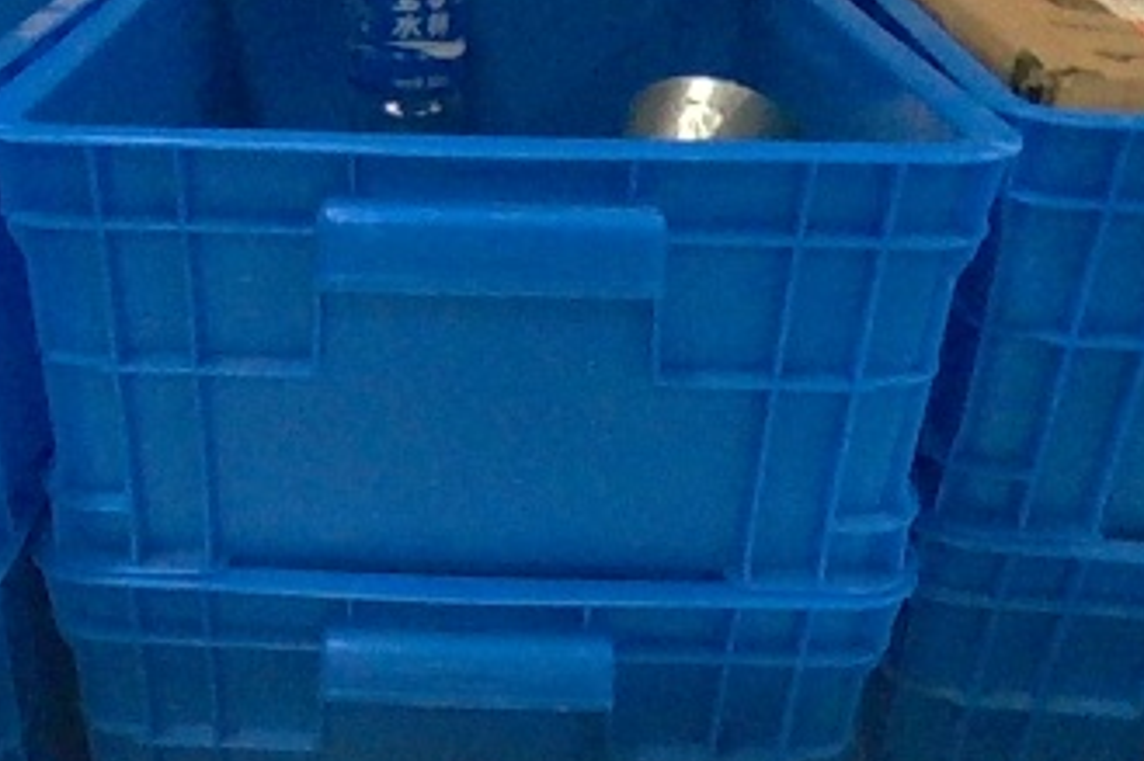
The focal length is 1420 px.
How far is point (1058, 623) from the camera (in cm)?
54.0
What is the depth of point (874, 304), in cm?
43.6
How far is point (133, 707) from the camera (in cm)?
53.0
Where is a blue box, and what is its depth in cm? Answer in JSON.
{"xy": [533, 345], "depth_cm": 44.5}
